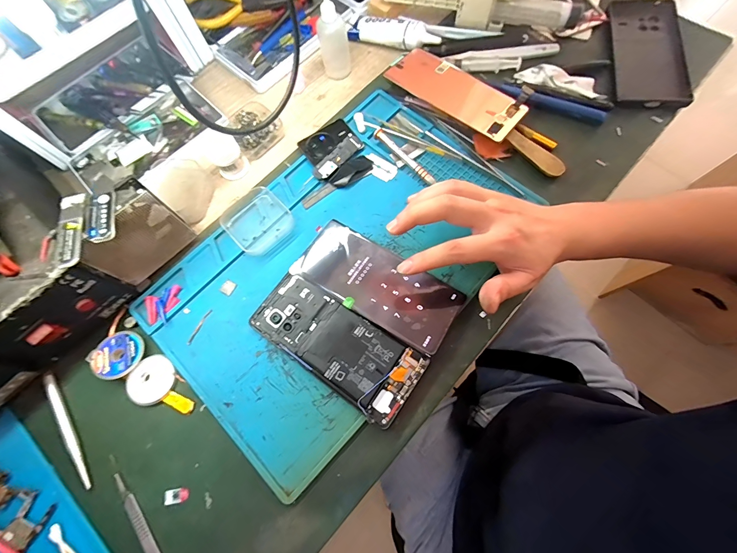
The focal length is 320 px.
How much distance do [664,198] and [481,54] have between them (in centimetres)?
26.7

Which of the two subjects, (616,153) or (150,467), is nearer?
(150,467)

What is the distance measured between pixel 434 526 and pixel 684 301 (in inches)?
38.20

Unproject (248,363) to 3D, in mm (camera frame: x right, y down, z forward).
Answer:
(-115, 84, 309)

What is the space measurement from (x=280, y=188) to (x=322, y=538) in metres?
0.335

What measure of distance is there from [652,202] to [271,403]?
1.290 ft

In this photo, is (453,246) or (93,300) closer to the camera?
(453,246)

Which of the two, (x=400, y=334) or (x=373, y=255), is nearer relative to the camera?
(x=400, y=334)

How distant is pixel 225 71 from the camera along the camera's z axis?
1.409 ft

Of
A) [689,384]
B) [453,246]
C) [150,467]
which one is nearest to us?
[453,246]

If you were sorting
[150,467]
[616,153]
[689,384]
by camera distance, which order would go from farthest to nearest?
[689,384] → [616,153] → [150,467]

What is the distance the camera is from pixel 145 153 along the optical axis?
39.5cm

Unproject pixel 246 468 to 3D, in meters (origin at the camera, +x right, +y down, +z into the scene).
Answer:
(-0.106, 0.167, 0.280)

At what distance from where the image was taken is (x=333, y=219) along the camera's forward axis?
349mm

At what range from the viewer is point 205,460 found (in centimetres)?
28.7

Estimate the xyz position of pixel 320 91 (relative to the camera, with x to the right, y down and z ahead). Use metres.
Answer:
(-0.062, -0.239, 0.415)

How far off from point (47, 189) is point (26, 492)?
303mm

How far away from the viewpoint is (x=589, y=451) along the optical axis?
310 mm

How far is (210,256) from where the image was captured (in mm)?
343

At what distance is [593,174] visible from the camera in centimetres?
35.0

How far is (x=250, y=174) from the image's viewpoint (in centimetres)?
38.4

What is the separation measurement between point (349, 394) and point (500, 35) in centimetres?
46.8

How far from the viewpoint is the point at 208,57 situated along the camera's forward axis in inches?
16.92
